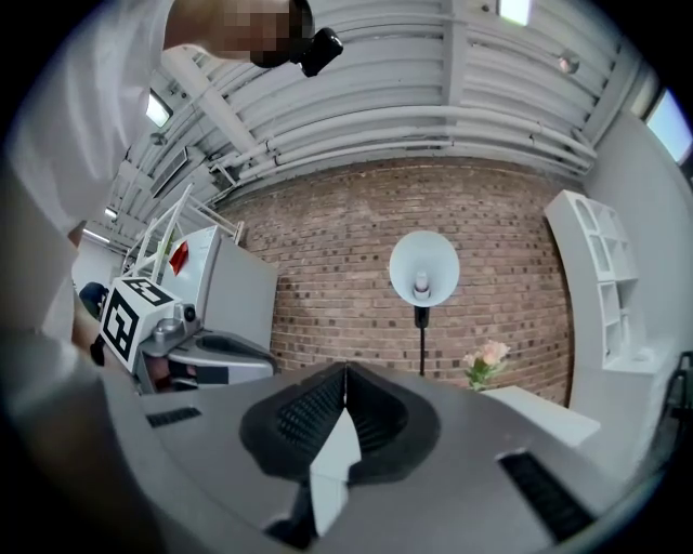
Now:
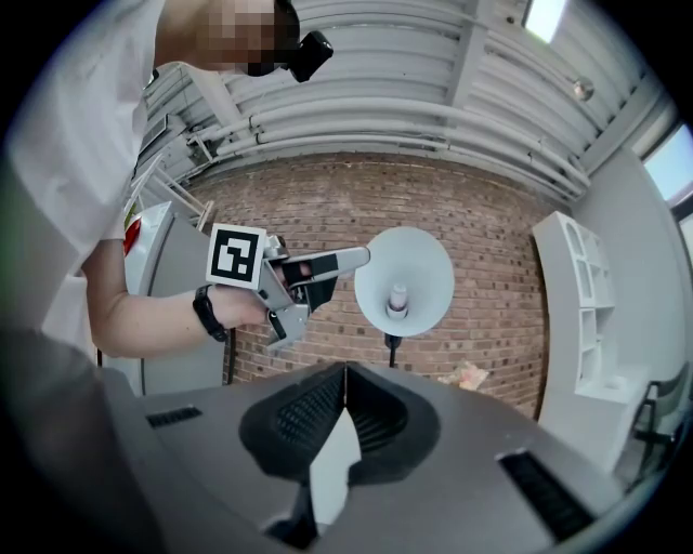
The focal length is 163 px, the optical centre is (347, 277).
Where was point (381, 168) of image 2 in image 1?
[393, 173]
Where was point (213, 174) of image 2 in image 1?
[237, 197]
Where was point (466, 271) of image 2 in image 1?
[484, 259]
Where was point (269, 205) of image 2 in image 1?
[296, 220]
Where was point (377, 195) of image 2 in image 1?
[393, 199]
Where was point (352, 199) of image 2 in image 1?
[370, 206]
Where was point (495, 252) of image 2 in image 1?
[510, 238]
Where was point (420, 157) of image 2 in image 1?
[428, 157]
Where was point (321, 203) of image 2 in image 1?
[343, 213]
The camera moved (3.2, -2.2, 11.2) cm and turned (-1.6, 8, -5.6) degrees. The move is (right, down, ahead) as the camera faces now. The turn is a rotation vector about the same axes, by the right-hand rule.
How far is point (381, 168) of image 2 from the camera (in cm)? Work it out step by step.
Match in image 1: (393, 173)
Lens distortion: too large to triangulate
Depth: about 111.8 cm
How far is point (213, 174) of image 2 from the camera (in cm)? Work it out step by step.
Match in image 1: (237, 197)
Lens distortion: too large to triangulate
Depth: about 134.2 cm
